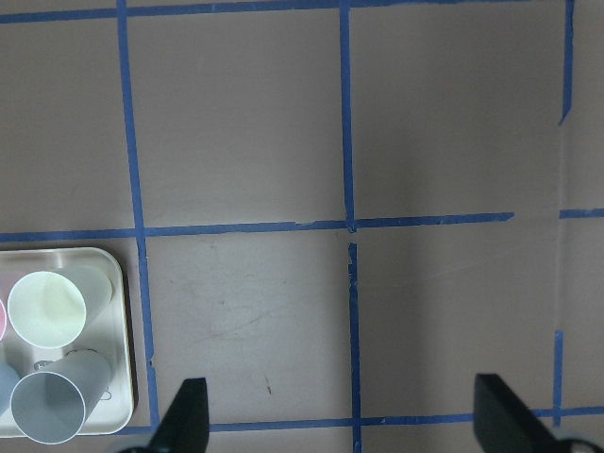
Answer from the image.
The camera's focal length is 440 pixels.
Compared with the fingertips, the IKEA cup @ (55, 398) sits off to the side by 27.8 centimetres to the left.
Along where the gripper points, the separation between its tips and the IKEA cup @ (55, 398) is 28.8 centimetres.
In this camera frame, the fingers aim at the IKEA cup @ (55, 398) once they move down.
